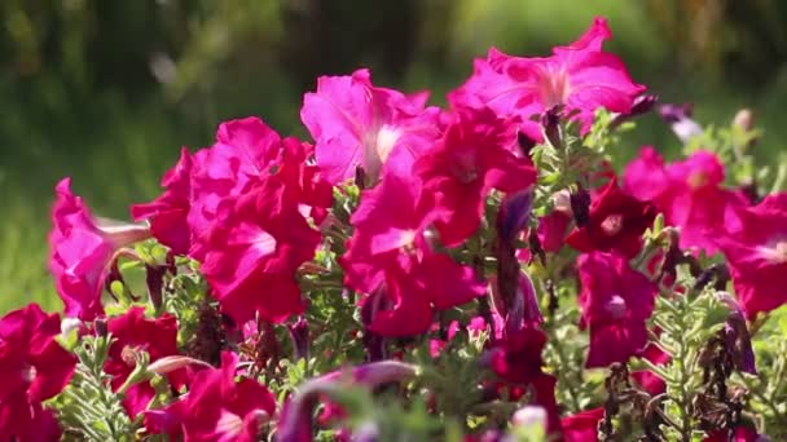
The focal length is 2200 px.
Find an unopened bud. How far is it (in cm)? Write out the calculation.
Pixel: (175, 363)
Edge pixels: (148, 366), (212, 366)
Size in pixels = 212 - 148 = 64 px
Physical size ≈ 3.0 cm
Depth = focal length · physical size / size in pixels = 2200 · 3.0 / 64 = 103.1 cm
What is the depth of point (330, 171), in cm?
100.6
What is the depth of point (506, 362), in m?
0.945
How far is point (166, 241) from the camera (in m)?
1.050
